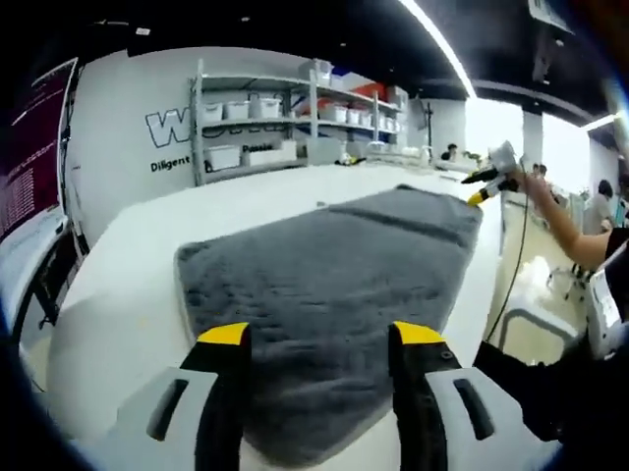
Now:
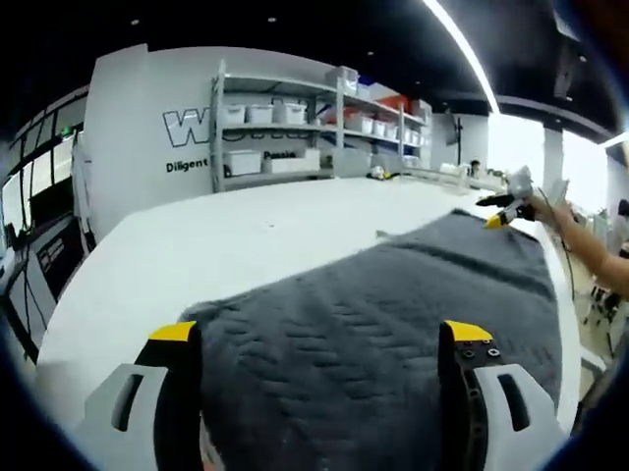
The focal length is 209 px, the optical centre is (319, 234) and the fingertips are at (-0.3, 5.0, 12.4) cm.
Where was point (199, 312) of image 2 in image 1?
[187, 248]
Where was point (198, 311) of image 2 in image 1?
[186, 248]
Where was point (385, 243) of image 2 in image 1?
[322, 209]
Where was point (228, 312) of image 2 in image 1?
[205, 247]
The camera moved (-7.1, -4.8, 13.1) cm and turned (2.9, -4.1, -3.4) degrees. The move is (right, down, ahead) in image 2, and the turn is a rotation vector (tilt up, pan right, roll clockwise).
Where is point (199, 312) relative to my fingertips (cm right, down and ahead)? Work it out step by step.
Match in image 1: (187, 248)
Lens distortion: too large to triangulate
Depth ≈ 16.4 cm
Right of the camera ≈ -11.4 cm
Down from the camera ≈ 7.4 cm
From the fingertips = (right, down, depth) - fingertips = (-11.4, 7.4, 16.4) - (-0.3, 5.0, 12.4) = (-11.1, 2.4, 4.0) cm
Between the fingers? no
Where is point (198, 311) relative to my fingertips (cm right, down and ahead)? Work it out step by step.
Match in image 1: (186, 248)
Lens distortion: too large to triangulate
Depth ≈ 16.4 cm
Right of the camera ≈ -11.5 cm
Down from the camera ≈ 7.3 cm
From the fingertips = (right, down, depth) - fingertips = (-11.5, 7.3, 16.4) - (-0.3, 5.0, 12.4) = (-11.2, 2.3, 4.0) cm
Between the fingers? no
